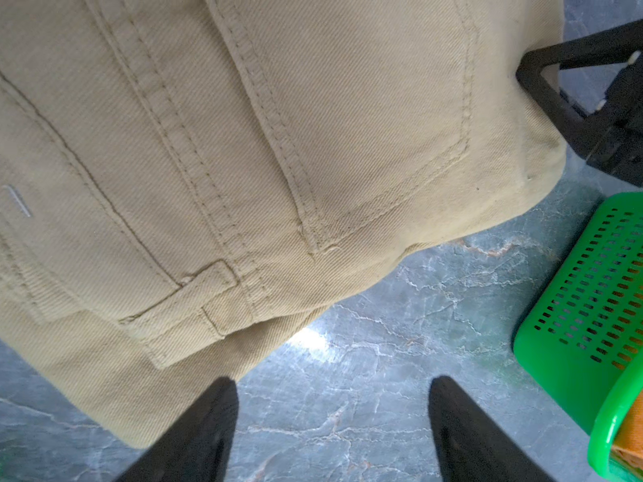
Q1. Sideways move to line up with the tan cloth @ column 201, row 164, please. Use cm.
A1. Measured sideways from the fingers, the position of the tan cloth @ column 201, row 164 is 5.2 centimetres left.

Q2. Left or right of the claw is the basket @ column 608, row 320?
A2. To center on the basket @ column 608, row 320, the arm must translate right.

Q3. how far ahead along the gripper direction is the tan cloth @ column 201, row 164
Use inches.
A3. Measured along the approach axis, the fingertips are short of the tan cloth @ column 201, row 164 by 2.0 inches.

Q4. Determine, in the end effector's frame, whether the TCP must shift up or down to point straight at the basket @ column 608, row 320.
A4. In the gripper's frame, pointing straight at the basket @ column 608, row 320 requires the gripper to move down.

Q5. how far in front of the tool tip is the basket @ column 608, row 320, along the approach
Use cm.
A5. Depth-wise, along the approach, the basket @ column 608, row 320 lies in front of the fingers by 11.2 centimetres.

